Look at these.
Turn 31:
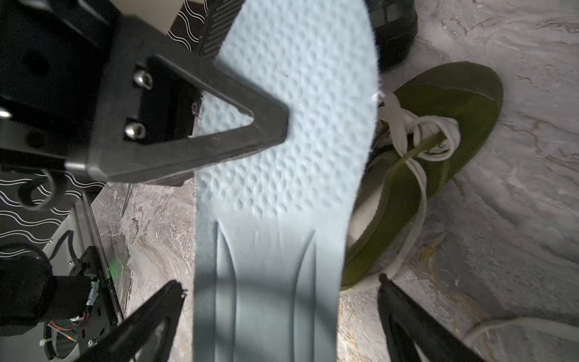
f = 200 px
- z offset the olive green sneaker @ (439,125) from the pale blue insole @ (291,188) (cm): 5.3
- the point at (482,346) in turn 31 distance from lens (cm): 15.6
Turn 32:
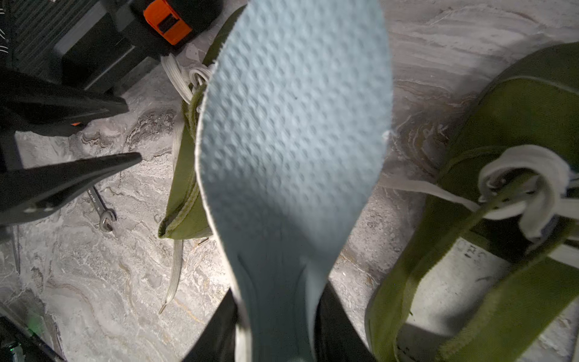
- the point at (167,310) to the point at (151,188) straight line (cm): 15.8
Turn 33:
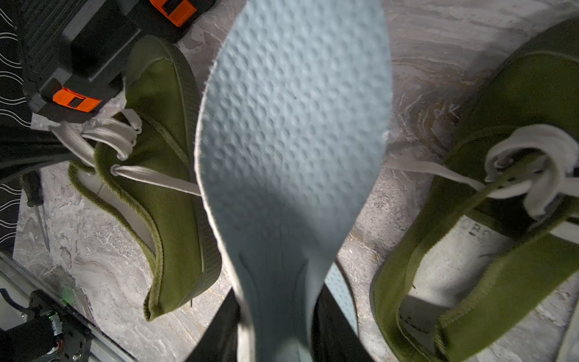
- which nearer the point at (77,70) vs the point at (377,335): point at (377,335)
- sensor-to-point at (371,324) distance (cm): 20.3
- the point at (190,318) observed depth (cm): 28.4
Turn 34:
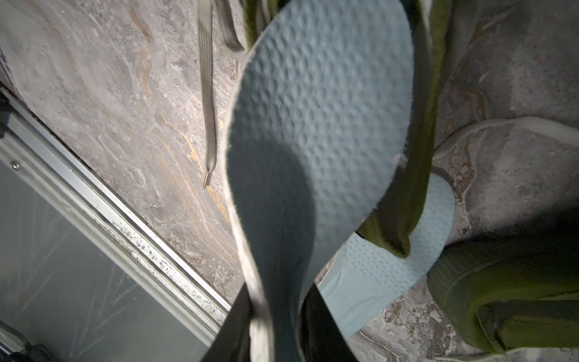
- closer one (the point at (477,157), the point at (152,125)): point at (477,157)
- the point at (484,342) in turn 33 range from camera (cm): 13.8
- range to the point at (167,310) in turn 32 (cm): 26.7
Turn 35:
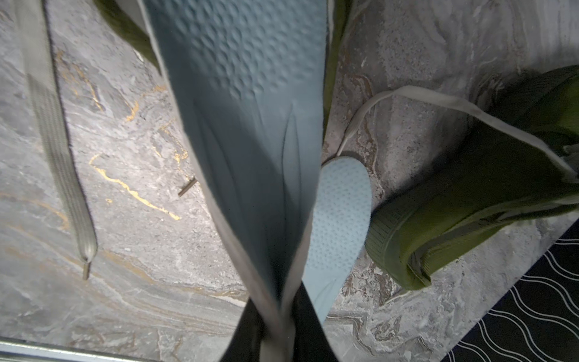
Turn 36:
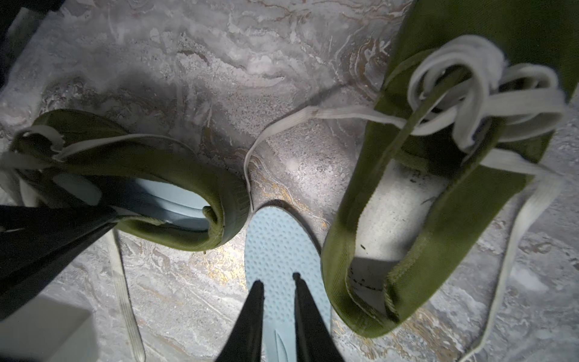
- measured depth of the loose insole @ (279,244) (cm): 19.8
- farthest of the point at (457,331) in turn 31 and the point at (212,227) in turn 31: point at (457,331) in turn 31
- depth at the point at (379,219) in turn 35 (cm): 19.8
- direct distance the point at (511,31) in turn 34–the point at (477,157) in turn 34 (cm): 8.0
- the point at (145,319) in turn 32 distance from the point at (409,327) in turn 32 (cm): 31.9
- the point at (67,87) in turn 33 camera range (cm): 30.5
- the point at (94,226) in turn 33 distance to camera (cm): 37.3
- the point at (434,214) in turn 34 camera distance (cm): 17.2
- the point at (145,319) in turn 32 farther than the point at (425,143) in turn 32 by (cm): 8.7
